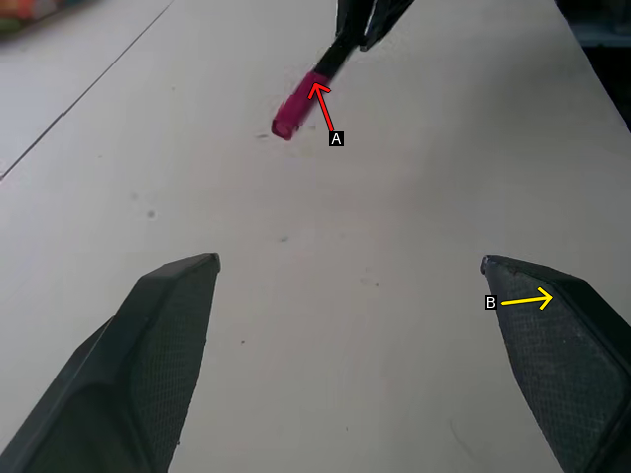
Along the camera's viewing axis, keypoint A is 16.9 cm out.
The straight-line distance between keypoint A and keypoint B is 13.1 cm.
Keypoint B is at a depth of 7.4 cm.
